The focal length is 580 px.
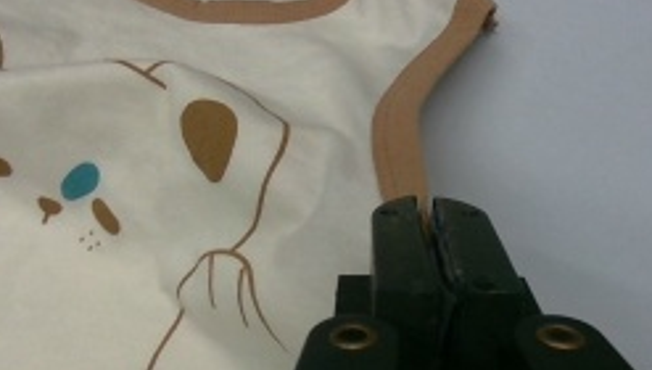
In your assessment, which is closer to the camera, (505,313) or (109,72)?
(505,313)

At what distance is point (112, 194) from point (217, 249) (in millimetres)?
44

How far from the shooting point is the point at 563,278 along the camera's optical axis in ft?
0.53

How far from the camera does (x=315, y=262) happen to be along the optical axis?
5.80 inches

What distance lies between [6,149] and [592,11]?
21.0cm

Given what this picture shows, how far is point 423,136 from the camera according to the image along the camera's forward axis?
0.623 feet

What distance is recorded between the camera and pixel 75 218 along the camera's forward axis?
0.18 m

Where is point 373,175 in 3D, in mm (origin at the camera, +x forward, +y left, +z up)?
(168, -14, 3)

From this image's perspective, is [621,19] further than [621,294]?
Yes

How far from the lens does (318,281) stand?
0.14 m

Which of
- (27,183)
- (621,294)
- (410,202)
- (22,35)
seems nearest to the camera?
(410,202)

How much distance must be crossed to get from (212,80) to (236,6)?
4.6 cm

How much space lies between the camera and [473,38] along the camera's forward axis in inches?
7.50

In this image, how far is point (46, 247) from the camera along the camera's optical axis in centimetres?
18.1

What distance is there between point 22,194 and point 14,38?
0.07 m

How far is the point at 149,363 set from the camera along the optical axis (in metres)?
0.15

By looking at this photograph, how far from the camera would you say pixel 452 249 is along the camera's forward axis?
0.09m

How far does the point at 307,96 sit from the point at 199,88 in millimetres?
34

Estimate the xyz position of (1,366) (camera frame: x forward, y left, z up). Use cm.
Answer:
(16.5, 9.0, -5.1)

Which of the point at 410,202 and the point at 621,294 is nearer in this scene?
the point at 410,202

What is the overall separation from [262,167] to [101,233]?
0.05 meters

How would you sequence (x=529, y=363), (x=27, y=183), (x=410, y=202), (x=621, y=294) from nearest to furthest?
(x=529, y=363), (x=410, y=202), (x=621, y=294), (x=27, y=183)

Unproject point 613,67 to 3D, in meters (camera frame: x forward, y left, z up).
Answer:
(0.196, -0.102, 0.042)
